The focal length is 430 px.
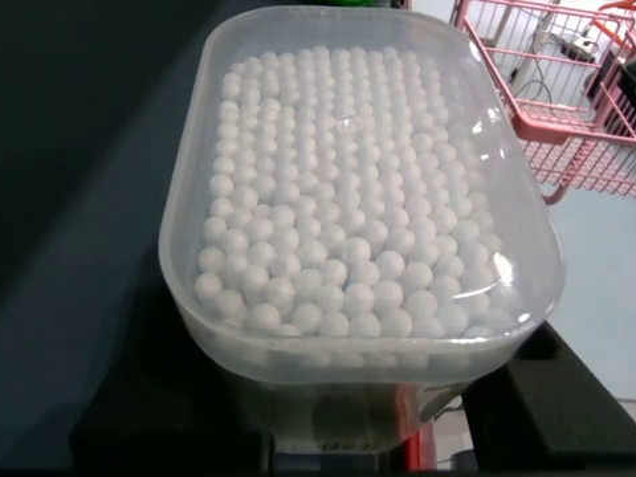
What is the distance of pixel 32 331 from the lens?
0.14 metres

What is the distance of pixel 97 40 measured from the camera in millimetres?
272

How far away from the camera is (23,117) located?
20.7 cm

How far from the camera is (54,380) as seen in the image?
0.429ft

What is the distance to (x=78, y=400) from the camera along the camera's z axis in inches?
5.11

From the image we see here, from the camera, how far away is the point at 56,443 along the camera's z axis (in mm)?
120

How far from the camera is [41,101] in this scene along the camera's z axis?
21.8 cm

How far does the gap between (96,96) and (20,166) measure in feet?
0.21

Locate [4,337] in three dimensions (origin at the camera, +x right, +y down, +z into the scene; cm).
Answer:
(-10.2, 3.2, 13.5)

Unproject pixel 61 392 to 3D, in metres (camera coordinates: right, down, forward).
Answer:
(-0.079, 0.048, 0.129)

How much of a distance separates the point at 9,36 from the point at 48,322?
0.688 feet

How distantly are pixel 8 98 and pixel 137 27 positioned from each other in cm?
11.6

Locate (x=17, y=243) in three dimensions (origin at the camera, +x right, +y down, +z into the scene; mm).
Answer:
(-114, 2, 159)

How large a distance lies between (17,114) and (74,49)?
74 millimetres

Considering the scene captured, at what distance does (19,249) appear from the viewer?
15.7 centimetres

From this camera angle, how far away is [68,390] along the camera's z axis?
130mm

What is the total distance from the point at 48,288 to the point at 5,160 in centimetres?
7.5
